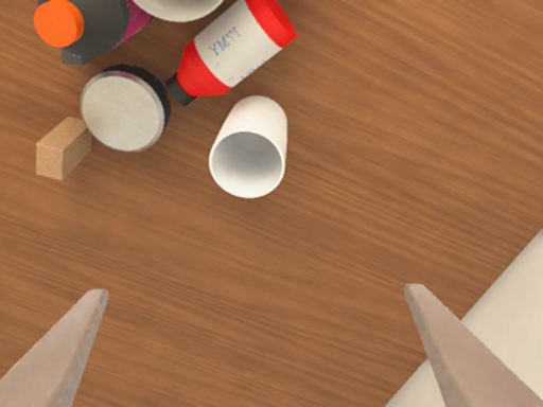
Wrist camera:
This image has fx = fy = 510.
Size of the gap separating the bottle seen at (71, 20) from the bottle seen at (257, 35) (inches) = 1.6 in
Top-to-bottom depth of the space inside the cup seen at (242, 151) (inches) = 3.6 in
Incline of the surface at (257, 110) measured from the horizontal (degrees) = 88°
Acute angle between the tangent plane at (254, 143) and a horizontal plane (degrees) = 0°
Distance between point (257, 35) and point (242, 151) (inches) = 5.4 in
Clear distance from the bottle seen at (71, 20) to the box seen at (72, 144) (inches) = 4.2 in
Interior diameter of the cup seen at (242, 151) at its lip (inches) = 2.5 in
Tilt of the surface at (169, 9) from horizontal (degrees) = 88°
